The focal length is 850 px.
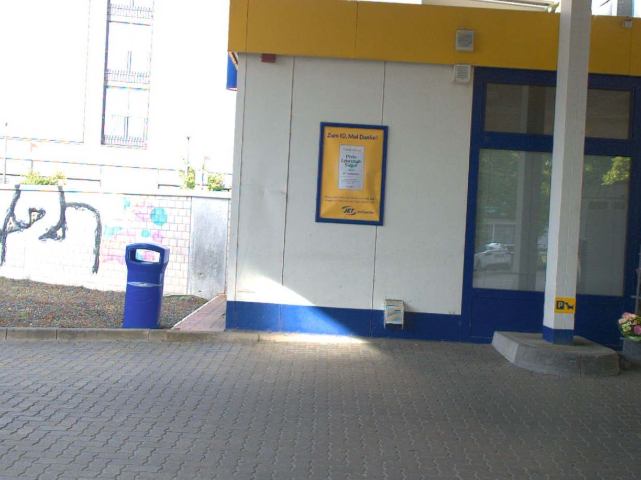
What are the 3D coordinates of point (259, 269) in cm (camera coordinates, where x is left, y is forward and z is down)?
(67, 924, 31)

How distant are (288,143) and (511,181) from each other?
8.16 feet

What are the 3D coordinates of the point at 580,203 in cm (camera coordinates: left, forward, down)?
(-256, 832, -35)

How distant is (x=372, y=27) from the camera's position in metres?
9.14

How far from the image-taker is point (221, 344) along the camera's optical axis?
29.4 feet

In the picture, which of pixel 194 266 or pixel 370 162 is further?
pixel 194 266

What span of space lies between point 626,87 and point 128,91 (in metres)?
33.1

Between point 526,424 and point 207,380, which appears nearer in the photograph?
point 526,424

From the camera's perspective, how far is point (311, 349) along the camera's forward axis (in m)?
8.73

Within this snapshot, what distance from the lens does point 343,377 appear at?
7.49m

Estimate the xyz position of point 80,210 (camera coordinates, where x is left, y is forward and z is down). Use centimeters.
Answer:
(447, 1574, -52)

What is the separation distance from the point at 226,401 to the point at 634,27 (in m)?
5.90

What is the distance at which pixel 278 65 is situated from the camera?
30.1 feet

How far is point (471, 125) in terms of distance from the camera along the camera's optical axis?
925 cm

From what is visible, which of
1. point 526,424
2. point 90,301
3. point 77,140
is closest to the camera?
point 526,424

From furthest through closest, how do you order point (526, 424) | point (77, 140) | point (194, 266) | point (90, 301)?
point (77, 140), point (194, 266), point (90, 301), point (526, 424)

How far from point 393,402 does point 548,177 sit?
12.2ft

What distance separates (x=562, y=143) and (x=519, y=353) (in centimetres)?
205

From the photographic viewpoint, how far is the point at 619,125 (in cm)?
934

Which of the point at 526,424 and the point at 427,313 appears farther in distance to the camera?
the point at 427,313

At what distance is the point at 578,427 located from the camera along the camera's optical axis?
6.26 meters

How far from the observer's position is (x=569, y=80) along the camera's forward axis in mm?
8383

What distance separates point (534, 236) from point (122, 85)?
32940mm
